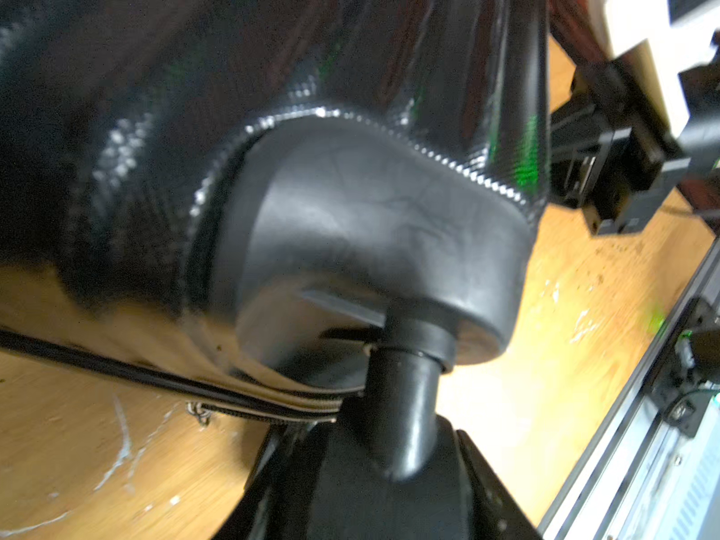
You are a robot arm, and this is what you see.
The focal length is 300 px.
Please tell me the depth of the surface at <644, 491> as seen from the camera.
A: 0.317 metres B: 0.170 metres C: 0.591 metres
A
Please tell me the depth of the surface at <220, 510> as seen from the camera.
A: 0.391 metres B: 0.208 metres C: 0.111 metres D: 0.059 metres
B
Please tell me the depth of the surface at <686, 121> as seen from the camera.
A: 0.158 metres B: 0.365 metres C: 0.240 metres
A
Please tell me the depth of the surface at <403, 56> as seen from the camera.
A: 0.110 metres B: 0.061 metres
B
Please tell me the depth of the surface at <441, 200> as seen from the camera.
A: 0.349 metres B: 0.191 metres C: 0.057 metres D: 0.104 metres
C
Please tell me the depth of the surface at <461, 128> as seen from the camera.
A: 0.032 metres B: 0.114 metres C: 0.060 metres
C
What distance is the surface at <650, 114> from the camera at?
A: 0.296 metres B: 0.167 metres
B
